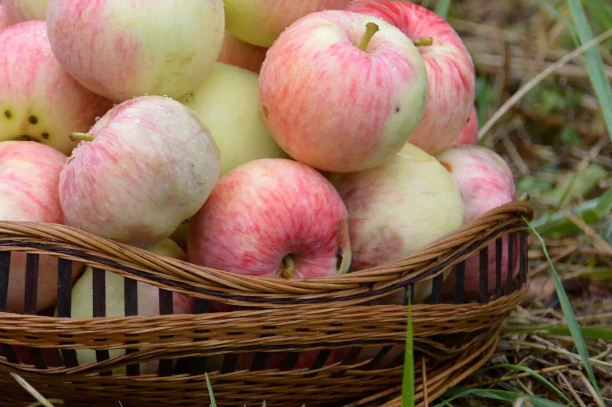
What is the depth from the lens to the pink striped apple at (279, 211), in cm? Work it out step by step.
Edges: (190, 222), (349, 223)
Real span parallel to the image plane: about 6.1 cm
Apparent span = sqrt((349 - 190)^2 + (223 - 222)^2) = 159 px
Focal length: about 3340 px
Depth = focal length * real span / apparent span = 3340 * 6.1 / 159 = 128.1 cm
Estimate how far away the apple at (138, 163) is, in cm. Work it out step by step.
Edges: (60, 172), (220, 172)
Real span parallel to the image plane: about 6.0 cm
Apparent span = 220 - 60 = 160 px
Depth = focal length * real span / apparent span = 3340 * 6.0 / 160 = 125.2 cm
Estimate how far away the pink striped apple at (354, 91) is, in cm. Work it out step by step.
Edges: (259, 91), (428, 91)
Real span parallel to the image plane: about 6.5 cm
Apparent span = 428 - 259 = 169 px
Depth = focal length * real span / apparent span = 3340 * 6.5 / 169 = 128.5 cm
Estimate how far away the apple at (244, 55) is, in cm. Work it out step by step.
Edges: (222, 46), (264, 59)
Real span parallel to the image plane: about 1.8 cm
Apparent span = sqrt((264 - 222)^2 + (59 - 46)^2) = 44 px
Depth = focal length * real span / apparent span = 3340 * 1.8 / 44 = 136.6 cm
